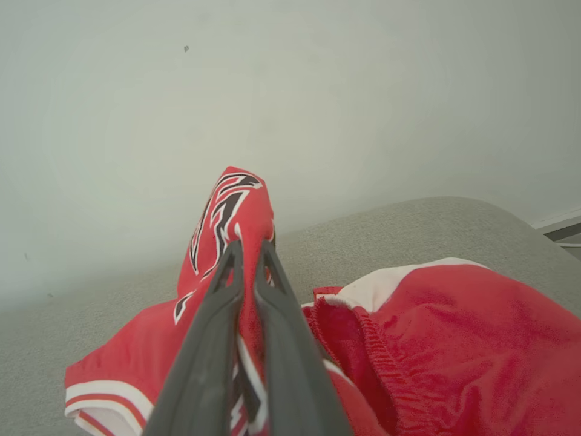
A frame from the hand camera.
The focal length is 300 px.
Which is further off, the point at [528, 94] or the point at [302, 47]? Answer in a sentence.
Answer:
Looking at the point at [528, 94] and the point at [302, 47], the one further back is the point at [528, 94].
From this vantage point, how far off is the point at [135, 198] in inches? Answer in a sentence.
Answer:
The camera sees the point at [135, 198] at a depth of 15.8 in.
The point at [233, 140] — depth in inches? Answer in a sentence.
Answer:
The range from the camera to the point at [233, 140] is 15.2 in.
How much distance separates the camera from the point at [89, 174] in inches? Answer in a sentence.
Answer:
The distance between the lens and the point at [89, 174] is 14.7 in.
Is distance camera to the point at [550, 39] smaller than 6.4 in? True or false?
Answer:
False
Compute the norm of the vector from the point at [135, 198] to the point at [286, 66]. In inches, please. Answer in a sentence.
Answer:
The point at [286, 66] lies at a distance from the point at [135, 198] of about 10.2 in.
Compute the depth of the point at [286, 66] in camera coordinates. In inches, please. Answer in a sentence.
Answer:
Relative to the camera, the point at [286, 66] sits at a depth of 13.9 in.
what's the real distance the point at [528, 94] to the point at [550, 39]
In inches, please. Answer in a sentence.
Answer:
The segment joining the point at [528, 94] and the point at [550, 39] has a length of 2.5 in.
